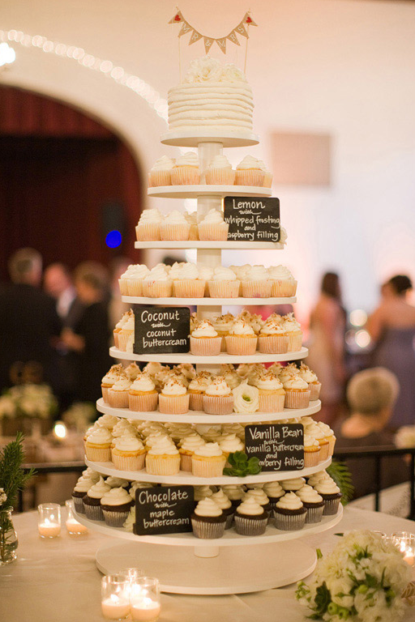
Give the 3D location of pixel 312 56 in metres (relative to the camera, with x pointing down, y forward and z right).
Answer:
(-2.89, 8.92, 1.19)

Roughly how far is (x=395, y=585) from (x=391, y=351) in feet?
17.7

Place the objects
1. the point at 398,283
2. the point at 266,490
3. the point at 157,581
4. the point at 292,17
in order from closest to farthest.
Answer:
the point at 157,581 < the point at 266,490 < the point at 398,283 < the point at 292,17

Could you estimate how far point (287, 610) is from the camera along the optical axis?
8.44 feet

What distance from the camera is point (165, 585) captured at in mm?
2710

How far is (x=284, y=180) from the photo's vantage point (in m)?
9.19

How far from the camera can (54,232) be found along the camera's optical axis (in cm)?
1308

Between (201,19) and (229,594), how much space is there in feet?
23.0

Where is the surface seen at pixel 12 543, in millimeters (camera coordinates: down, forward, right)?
(859, 2929, -721)

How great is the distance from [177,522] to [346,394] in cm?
565

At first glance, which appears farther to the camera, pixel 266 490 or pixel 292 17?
pixel 292 17

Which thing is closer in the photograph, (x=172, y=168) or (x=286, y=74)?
(x=172, y=168)

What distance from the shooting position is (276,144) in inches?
356

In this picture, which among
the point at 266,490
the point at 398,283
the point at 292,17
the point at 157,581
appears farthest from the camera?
the point at 292,17

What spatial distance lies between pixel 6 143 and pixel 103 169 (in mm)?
1543

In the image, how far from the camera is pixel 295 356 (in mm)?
2935

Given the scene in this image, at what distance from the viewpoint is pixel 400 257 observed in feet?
32.0

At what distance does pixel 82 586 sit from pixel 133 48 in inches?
262

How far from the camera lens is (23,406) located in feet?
17.9

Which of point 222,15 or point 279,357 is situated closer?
point 279,357

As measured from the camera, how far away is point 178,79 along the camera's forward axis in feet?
27.6

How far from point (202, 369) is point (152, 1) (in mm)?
6240

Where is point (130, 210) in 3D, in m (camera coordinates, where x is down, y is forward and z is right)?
(-1.45, 11.30, -1.11)
